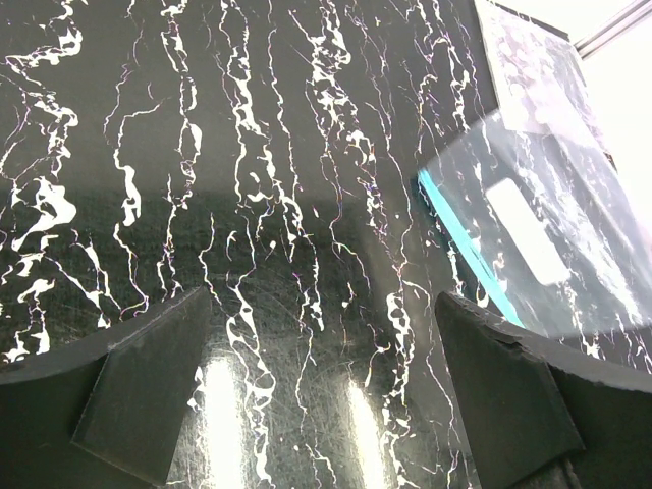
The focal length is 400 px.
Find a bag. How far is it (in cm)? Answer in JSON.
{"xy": [540, 246], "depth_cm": 55.6}
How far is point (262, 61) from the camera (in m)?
0.424
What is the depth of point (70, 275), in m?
0.288
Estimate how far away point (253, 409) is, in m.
0.320
